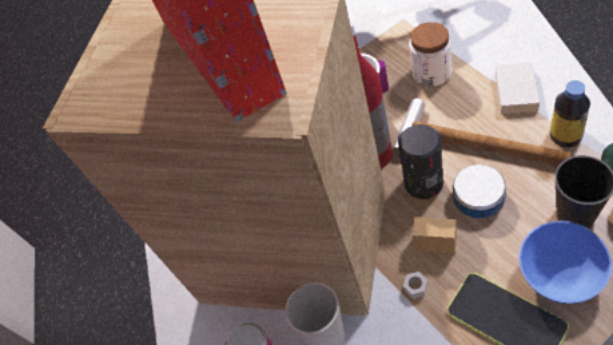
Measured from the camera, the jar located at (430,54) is 107.3cm away.
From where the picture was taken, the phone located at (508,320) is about 85.9cm away.
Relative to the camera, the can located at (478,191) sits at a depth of 95.4cm.
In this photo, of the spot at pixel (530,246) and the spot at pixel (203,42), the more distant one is the spot at pixel (530,246).
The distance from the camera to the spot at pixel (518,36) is 116.7cm.
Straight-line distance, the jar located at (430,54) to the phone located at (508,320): 47.3cm.
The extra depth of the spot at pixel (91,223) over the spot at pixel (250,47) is 172.4cm.
